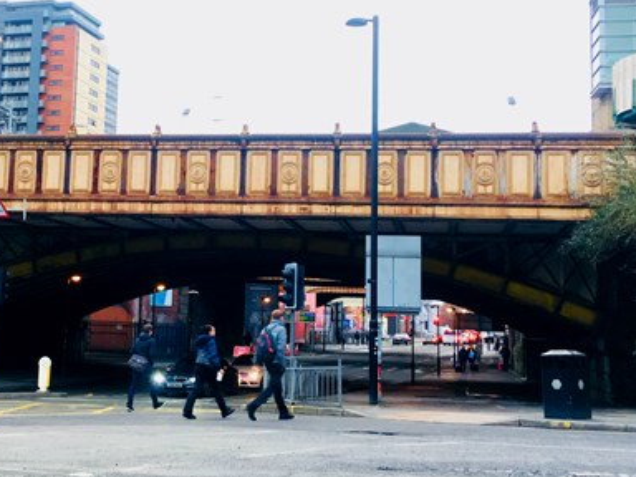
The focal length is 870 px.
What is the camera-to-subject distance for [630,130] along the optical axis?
74.6 feet

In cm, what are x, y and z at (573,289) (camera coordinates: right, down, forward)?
(798, 158, 2763)

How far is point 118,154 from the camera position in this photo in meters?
23.8

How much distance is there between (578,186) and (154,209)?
36.4 feet

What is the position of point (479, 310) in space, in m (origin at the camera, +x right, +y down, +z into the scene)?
(7.30, 3.27, 39.86)

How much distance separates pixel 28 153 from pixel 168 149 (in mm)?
4063

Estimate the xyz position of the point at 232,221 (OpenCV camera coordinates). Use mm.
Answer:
(-2452, -500, 24787)

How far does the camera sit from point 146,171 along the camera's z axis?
77.4ft

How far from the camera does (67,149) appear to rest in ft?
78.6

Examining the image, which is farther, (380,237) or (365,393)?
(365,393)

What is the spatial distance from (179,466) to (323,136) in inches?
618

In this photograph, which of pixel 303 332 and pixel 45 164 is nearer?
pixel 45 164

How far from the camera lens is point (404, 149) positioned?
22.9 meters

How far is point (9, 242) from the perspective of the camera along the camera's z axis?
3025 centimetres

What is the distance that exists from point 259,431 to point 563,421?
18.9 ft

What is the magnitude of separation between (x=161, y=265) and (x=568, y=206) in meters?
17.8

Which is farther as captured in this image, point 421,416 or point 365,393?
point 365,393

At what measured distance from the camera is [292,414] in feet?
50.4

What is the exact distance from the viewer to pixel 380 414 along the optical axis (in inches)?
633

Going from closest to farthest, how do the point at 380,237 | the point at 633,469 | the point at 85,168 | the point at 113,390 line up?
the point at 633,469, the point at 380,237, the point at 85,168, the point at 113,390

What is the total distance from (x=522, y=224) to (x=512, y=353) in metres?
29.5

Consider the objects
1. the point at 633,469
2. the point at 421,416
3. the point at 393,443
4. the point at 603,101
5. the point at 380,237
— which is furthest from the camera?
the point at 603,101

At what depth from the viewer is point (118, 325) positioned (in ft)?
195
